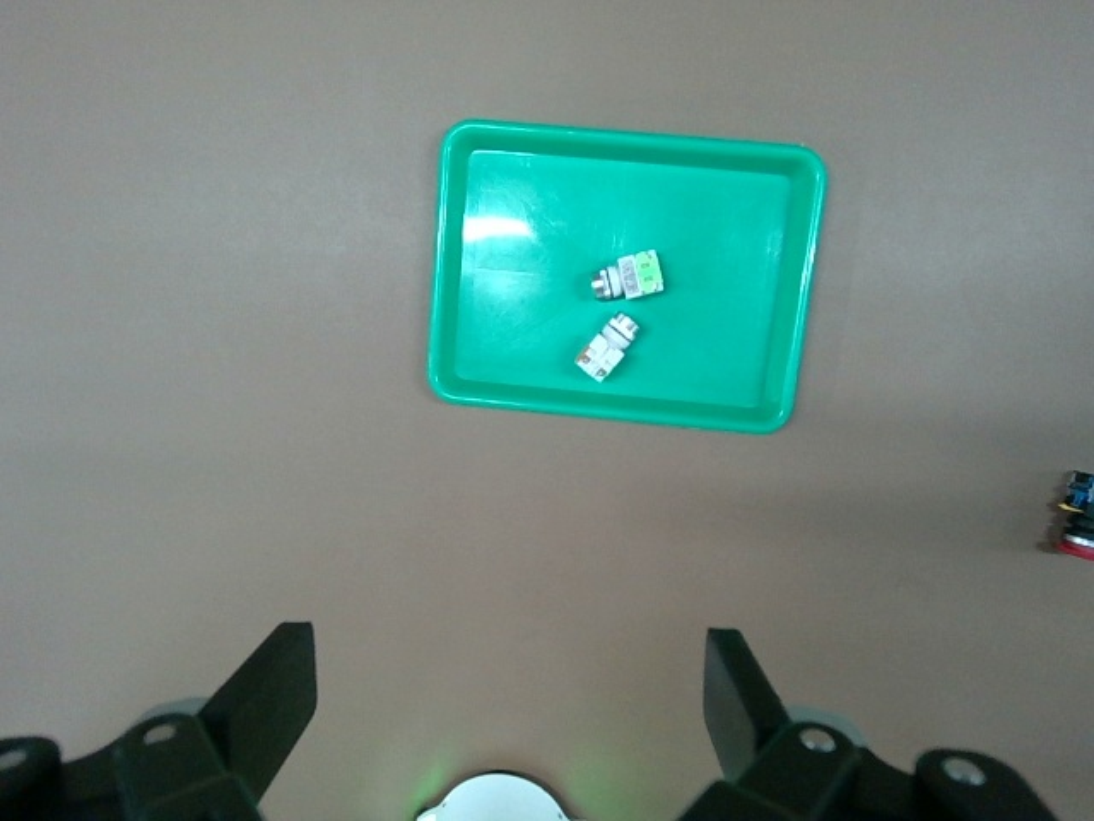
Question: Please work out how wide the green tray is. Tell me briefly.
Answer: The green tray: about 33.4 centimeters.

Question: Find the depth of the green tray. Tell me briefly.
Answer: It's about 60.8 centimeters away.

